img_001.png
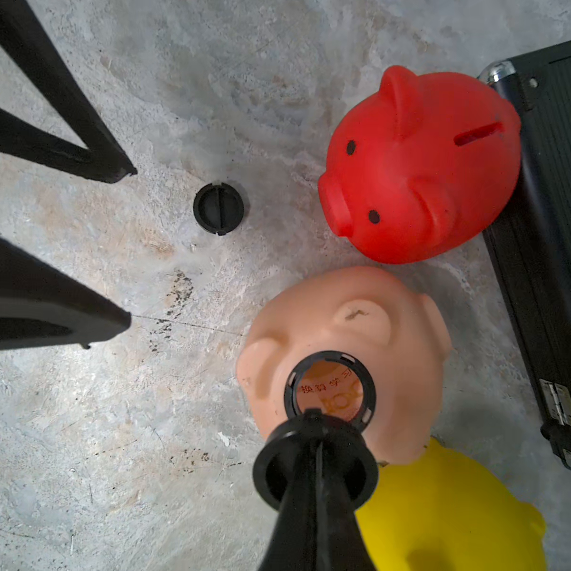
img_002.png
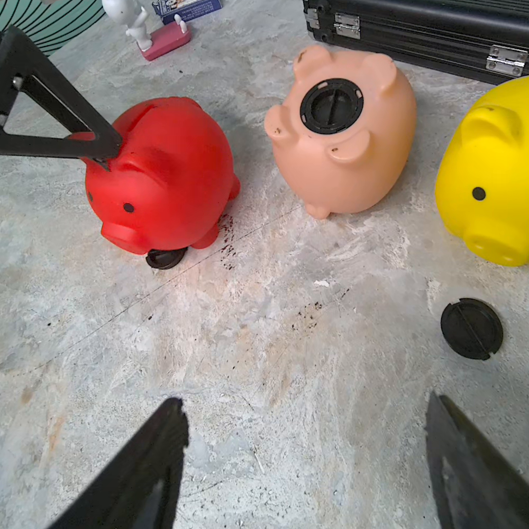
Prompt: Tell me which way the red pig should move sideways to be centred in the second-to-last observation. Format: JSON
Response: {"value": "left"}

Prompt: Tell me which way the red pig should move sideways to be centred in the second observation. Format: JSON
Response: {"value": "right"}

